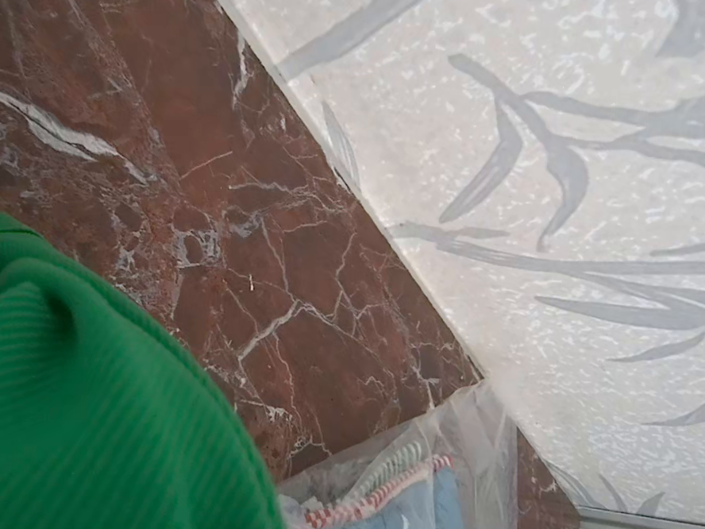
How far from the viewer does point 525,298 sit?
0.64 metres

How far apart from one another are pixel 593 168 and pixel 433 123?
0.435 ft

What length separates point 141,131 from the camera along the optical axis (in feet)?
1.15

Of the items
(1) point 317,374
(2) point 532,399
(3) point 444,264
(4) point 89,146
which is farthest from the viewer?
(2) point 532,399

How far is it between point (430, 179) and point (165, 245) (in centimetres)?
28.9

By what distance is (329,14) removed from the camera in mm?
457

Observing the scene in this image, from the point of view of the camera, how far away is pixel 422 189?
1.859 feet

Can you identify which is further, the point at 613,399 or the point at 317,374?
the point at 613,399

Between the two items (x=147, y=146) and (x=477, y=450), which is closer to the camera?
(x=147, y=146)

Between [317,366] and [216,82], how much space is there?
236 mm

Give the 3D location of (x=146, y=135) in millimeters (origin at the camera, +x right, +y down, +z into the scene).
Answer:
(-144, -84, 354)

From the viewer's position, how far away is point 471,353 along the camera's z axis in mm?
734

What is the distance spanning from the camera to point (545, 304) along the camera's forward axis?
63.7 centimetres

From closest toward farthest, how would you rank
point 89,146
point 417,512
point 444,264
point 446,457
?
1. point 89,146
2. point 417,512
3. point 446,457
4. point 444,264

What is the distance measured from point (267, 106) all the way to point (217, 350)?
204 mm

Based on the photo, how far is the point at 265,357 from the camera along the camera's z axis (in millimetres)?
416

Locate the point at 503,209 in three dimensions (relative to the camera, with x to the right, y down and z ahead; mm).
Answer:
(137, -48, 558)

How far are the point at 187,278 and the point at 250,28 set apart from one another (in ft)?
0.72

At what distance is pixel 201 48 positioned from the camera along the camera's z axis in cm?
40.6

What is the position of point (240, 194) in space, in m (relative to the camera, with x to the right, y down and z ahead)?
(-0.091, -0.052, 0.418)

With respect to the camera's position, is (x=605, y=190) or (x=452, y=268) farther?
(x=452, y=268)

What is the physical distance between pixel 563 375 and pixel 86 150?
610mm

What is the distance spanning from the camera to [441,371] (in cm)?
62.8
